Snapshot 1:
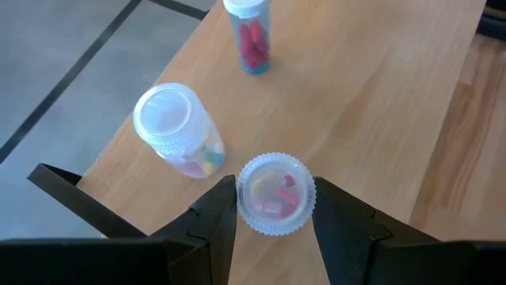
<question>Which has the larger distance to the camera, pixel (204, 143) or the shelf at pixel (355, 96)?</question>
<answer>shelf at pixel (355, 96)</answer>
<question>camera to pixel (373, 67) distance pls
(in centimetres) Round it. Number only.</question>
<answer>18</answer>
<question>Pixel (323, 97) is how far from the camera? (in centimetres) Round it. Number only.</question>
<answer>17</answer>
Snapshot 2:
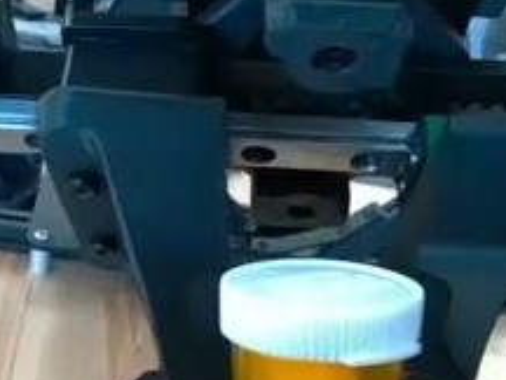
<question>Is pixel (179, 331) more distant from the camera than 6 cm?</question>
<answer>Yes</answer>
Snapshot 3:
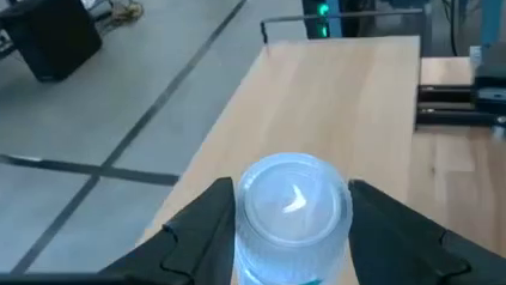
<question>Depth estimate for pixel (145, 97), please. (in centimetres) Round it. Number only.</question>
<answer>260</answer>
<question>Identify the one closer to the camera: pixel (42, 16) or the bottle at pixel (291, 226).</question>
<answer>bottle at pixel (291, 226)</answer>
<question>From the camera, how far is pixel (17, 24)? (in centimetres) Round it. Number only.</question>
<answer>282</answer>
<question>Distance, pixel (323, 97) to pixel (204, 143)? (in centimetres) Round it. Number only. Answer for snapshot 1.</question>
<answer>9</answer>
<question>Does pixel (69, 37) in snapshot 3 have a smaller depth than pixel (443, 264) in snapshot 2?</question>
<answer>No</answer>
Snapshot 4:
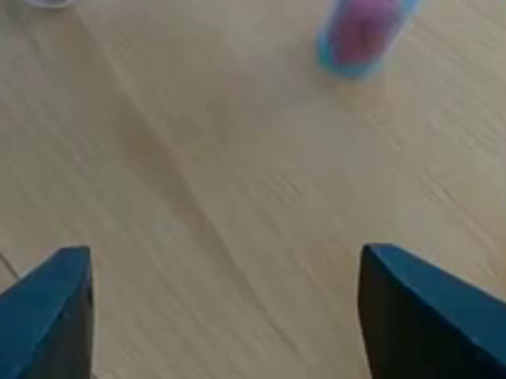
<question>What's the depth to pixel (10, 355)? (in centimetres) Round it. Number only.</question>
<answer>7</answer>
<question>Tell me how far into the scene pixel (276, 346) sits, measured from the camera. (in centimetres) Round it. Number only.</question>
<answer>23</answer>
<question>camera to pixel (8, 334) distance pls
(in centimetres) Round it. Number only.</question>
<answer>8</answer>
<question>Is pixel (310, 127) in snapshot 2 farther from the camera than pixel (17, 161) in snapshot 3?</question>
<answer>No</answer>
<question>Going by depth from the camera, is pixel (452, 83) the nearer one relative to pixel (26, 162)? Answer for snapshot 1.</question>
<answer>Yes</answer>
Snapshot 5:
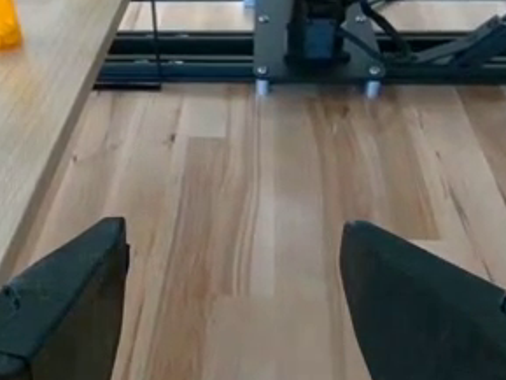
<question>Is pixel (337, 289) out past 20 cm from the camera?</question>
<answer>Yes</answer>
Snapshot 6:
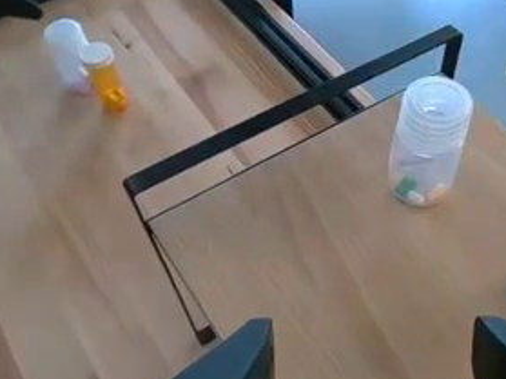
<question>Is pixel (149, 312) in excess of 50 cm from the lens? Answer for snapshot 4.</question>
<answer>No</answer>
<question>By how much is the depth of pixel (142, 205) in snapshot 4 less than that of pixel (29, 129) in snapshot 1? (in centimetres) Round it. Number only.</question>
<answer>115</answer>
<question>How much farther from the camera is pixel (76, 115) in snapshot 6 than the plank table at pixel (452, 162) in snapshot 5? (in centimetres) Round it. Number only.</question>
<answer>8</answer>
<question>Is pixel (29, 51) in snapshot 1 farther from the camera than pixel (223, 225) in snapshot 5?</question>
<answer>Yes</answer>
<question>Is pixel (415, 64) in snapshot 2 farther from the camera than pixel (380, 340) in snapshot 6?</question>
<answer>No</answer>
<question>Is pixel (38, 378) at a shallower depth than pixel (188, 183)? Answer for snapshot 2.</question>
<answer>No</answer>
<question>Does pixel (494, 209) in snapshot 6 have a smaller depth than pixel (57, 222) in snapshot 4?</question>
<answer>No</answer>
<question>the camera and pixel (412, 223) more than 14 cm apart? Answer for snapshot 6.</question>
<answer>Yes</answer>
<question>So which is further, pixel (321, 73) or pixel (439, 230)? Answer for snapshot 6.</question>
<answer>pixel (321, 73)</answer>
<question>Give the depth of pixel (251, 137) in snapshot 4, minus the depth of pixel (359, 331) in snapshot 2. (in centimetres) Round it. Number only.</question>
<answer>17</answer>
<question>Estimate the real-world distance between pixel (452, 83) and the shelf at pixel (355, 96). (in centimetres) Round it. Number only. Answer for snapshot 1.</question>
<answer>6</answer>
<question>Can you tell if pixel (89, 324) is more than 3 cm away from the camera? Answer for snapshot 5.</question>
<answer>Yes</answer>
